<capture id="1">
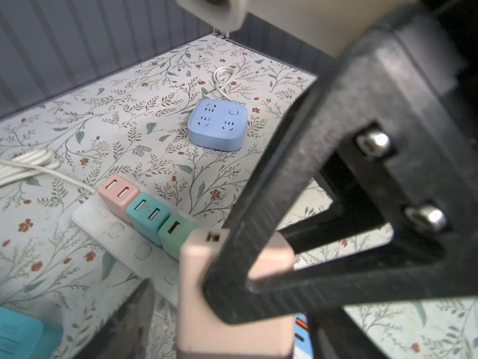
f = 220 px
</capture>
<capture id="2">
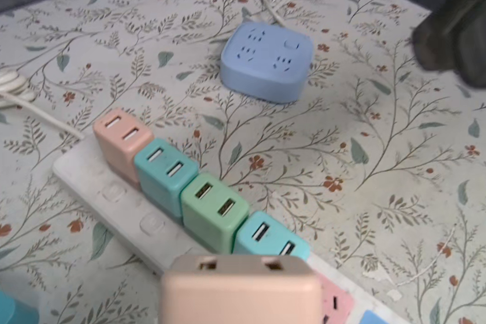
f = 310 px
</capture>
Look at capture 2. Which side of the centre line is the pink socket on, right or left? Right.
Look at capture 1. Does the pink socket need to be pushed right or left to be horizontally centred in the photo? Right.
